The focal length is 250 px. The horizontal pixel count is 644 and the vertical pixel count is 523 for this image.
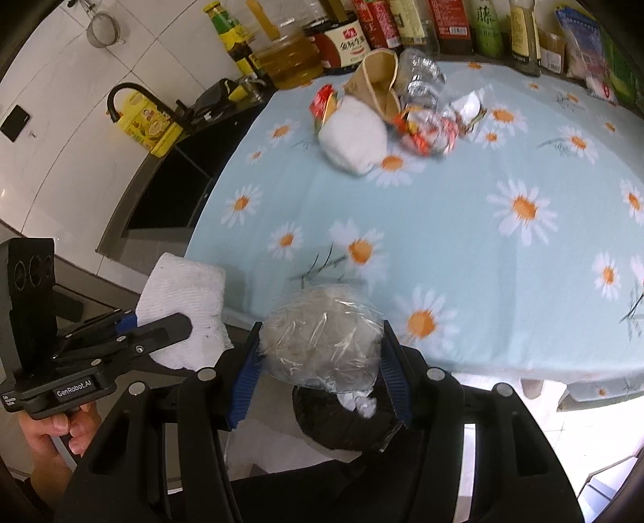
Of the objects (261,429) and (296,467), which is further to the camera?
(261,429)

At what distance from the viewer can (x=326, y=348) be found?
0.092 m

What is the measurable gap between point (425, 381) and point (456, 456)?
1.29 inches

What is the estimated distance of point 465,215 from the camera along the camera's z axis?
0.170m

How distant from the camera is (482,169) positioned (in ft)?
0.578

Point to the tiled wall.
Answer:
(60,133)

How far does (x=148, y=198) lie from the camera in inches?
22.21

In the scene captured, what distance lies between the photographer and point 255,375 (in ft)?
0.309

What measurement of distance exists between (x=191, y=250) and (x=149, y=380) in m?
0.741

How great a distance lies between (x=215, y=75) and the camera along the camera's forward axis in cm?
47.7

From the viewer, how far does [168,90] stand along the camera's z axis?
528 mm

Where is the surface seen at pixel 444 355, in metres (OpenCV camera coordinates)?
(0.084, 0.059, 0.143)

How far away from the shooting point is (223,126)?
0.503m

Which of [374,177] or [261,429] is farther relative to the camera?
[261,429]

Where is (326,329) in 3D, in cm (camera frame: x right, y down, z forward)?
(0.3, 2.4, 9.5)

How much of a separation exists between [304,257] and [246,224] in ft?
0.316

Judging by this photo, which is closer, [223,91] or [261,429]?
[223,91]

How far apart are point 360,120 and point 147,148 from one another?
70.1cm
